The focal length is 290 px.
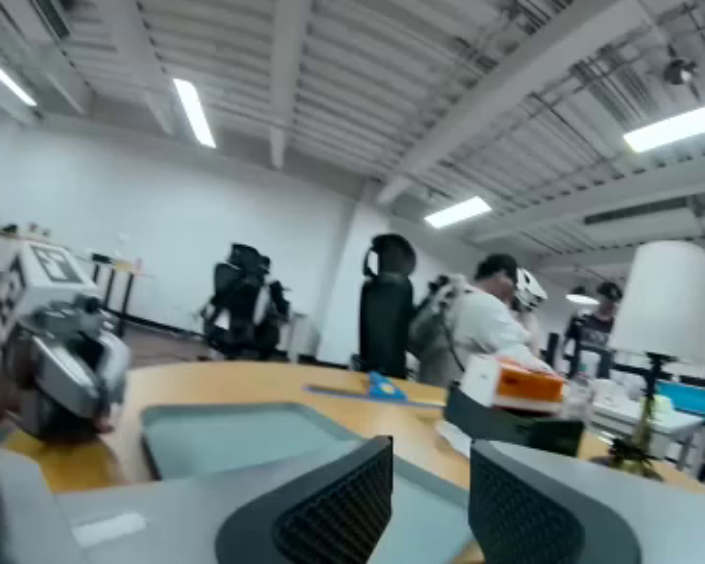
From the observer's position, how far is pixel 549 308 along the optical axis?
451.8cm

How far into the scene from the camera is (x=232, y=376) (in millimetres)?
567

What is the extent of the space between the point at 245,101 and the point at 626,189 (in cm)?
447.8

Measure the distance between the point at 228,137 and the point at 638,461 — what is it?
502.0 centimetres

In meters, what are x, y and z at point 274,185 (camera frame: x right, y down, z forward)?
(-1.151, -1.372, 4.220)

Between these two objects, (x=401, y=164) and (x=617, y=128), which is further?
(x=401, y=164)

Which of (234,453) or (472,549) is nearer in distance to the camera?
(472,549)

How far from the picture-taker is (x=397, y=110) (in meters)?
2.78

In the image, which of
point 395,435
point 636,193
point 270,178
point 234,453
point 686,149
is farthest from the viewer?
point 270,178

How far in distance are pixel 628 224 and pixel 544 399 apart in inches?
156.54

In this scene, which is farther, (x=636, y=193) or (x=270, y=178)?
(x=270, y=178)

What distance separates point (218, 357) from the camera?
2.80 metres

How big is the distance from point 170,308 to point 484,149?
4307 mm

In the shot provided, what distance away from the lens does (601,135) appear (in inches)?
74.48

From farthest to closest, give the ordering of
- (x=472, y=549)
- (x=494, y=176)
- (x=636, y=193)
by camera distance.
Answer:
1. (x=494, y=176)
2. (x=636, y=193)
3. (x=472, y=549)

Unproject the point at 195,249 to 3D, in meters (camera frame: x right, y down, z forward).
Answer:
(-2.102, -0.437, 3.866)

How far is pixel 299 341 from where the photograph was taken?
408.2 centimetres

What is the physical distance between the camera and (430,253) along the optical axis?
15.508ft

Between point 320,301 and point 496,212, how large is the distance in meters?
3.07

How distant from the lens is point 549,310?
177.63 inches

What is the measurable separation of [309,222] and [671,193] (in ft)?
14.60

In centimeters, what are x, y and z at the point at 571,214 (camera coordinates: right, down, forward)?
(264.5, -89.8, 288.3)

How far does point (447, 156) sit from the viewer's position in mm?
3257
